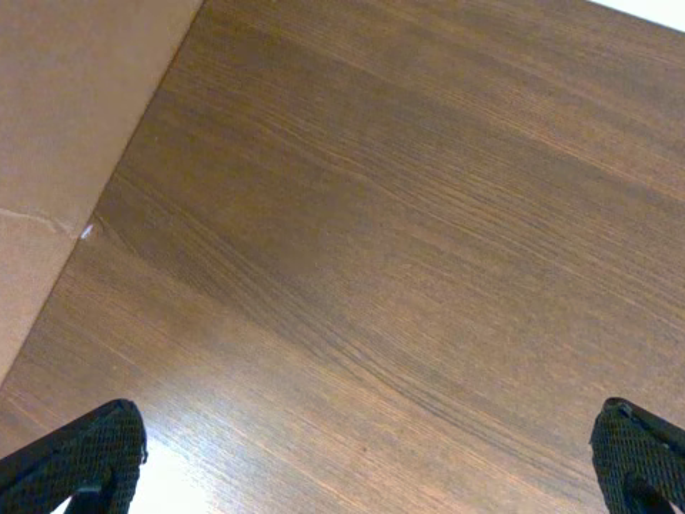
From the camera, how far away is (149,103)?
0.532 metres

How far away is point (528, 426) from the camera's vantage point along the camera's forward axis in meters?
0.394

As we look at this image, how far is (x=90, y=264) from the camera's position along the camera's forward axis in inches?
20.52

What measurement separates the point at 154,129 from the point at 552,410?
496mm

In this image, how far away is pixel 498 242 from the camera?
1.382 feet

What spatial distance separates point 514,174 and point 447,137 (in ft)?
0.242

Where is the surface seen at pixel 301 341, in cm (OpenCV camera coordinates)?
(-3.8, 8.2, 45.3)

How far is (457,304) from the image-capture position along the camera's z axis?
42.3 cm

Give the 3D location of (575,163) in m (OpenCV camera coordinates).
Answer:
(0.216, -0.087, 0.414)

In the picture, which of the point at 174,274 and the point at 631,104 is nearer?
the point at 631,104

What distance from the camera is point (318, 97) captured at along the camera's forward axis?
48.4 cm

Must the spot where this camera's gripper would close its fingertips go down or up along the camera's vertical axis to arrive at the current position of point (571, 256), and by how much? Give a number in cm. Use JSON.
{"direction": "up", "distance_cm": 3.5}

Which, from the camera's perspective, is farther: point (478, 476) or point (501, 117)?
point (501, 117)

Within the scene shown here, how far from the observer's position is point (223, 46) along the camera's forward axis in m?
0.520

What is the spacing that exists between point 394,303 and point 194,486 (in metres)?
0.265

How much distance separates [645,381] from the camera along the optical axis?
37.7cm

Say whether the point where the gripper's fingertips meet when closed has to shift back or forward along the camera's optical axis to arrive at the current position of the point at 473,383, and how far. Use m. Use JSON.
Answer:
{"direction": "forward", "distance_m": 0.315}

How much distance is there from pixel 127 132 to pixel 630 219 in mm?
522

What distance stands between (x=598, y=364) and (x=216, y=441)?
0.364 metres

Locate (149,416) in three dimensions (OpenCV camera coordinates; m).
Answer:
(-0.195, 0.161, 0.481)

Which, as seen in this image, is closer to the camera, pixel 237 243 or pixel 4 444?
pixel 237 243

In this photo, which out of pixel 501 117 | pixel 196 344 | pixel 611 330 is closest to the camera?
pixel 611 330

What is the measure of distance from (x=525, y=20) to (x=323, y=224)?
0.284 meters

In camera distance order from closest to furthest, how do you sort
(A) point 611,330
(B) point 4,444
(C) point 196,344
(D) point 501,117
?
(A) point 611,330 → (D) point 501,117 → (C) point 196,344 → (B) point 4,444

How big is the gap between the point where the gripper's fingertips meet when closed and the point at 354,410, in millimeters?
355

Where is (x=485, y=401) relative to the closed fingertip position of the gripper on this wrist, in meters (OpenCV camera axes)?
(0.123, 0.096, 0.311)

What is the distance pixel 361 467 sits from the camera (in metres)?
0.424
